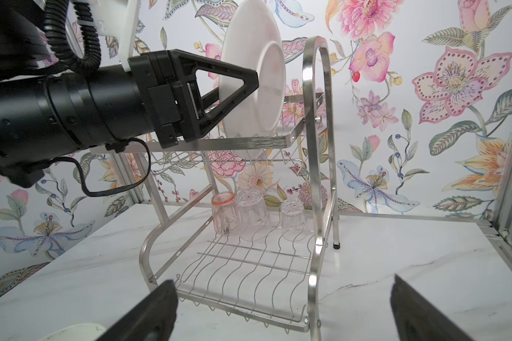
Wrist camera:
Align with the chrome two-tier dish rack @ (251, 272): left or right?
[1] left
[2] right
1
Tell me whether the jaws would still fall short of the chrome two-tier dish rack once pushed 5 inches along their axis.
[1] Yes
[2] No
1
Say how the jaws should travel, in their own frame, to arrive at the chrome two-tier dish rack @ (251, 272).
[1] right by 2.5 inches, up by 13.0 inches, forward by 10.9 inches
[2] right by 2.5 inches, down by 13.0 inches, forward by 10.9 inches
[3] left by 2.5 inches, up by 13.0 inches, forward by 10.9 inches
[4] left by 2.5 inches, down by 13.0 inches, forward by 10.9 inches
4
